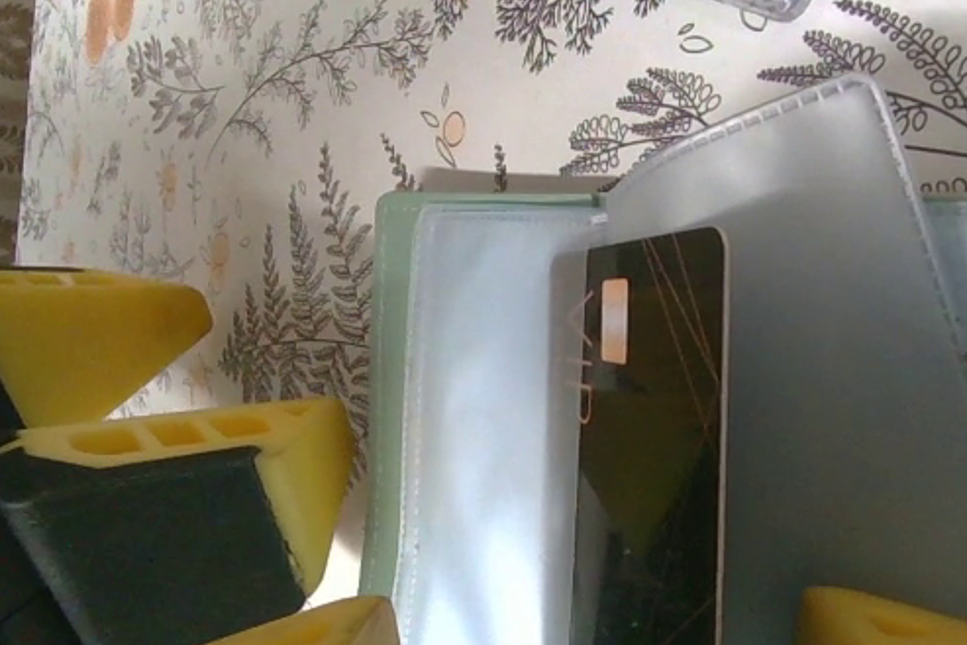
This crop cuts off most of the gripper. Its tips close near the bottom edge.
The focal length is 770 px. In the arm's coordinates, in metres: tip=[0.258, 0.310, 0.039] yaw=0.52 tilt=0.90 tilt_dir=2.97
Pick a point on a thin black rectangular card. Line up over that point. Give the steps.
Thin black rectangular card: at (644, 514)
Spot straight below the gripper: (622, 621)
Error right in the picture ~ 0.003 m
Error up in the picture ~ 0.014 m
Picture right, in the arm's axes = (cos(yaw), sin(yaw)) = (cos(0.52), sin(0.52)) = (0.868, 0.497)
Picture up, in the arm's axes = (-sin(yaw), cos(yaw)) = (-0.497, 0.868)
Move = error right * picture right + error up * picture up = 0.003 * (0.868, 0.497) + 0.014 * (-0.497, 0.868) = (-0.004, 0.014) m
New position = tip + move = (0.258, 0.310) + (-0.004, 0.014) = (0.254, 0.324) m
Length of the move = sqrt((-0.004)**2 + 0.014**2) = 0.015 m
Lined up already (within 0.02 m)? 0.015 < 0.02, so yes
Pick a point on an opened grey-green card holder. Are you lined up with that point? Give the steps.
Opened grey-green card holder: at (471, 455)
Spot straight below the gripper: (622, 621)
Error right in the picture ~ -0.052 m
Error up in the picture ~ 0.018 m
Picture right, in the arm's axes = (cos(yaw), sin(yaw)) = (cos(0.52), sin(0.52)) = (0.868, 0.497)
Picture up, in the arm's axes = (-sin(yaw), cos(yaw)) = (-0.497, 0.868)
Move = error right * picture right + error up * picture up = -0.052 * (0.868, 0.497) + 0.018 * (-0.497, 0.868) = (-0.054, -0.010) m
New position = tip + move = (0.258, 0.310) + (-0.054, -0.010) = (0.204, 0.300) m
Length of the move = sqrt((-0.054)**2 + (-0.010)**2) = 0.055 m
Lined up (within 0.02 m)? 0.055 >= 0.02, so no
